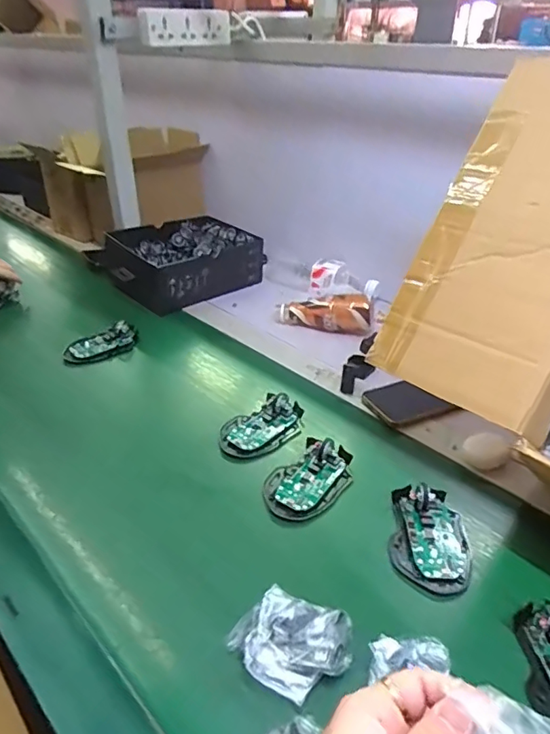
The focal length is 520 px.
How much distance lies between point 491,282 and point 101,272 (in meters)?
0.781

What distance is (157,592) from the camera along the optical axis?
92.2cm

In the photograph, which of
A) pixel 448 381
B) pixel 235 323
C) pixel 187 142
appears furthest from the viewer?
pixel 187 142

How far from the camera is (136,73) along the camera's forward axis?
0.859m

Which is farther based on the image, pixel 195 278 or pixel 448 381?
pixel 195 278

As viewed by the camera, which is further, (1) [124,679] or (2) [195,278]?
(2) [195,278]

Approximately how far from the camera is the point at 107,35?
770 millimetres

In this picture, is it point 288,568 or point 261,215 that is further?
point 261,215

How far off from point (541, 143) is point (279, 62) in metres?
0.696

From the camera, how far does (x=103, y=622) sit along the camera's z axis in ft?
1.423

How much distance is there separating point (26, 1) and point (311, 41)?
0.973 meters

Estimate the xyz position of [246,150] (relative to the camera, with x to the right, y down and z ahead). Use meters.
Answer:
(-0.062, -0.467, 1.123)

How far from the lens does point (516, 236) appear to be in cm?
47.6

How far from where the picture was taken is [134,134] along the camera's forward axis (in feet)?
2.958

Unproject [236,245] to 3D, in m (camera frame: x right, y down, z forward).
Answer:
(-0.069, -0.219, 0.936)

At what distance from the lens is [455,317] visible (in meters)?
0.498

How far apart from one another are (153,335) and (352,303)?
12.77 inches

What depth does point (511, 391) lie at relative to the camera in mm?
447

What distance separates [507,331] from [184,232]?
2.245ft

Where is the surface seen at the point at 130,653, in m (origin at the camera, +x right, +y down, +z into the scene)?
(-0.116, 0.228, 0.415)

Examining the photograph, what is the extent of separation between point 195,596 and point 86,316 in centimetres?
57.5

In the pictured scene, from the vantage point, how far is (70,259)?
105.0 cm

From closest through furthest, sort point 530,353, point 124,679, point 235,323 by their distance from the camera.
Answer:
point 124,679 → point 530,353 → point 235,323
